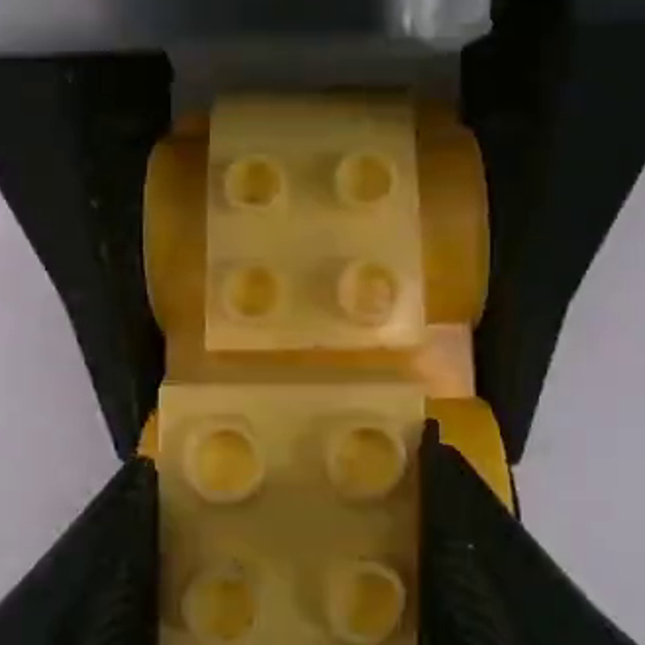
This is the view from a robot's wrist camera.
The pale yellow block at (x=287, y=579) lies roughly 10 millimetres from the fingertips.
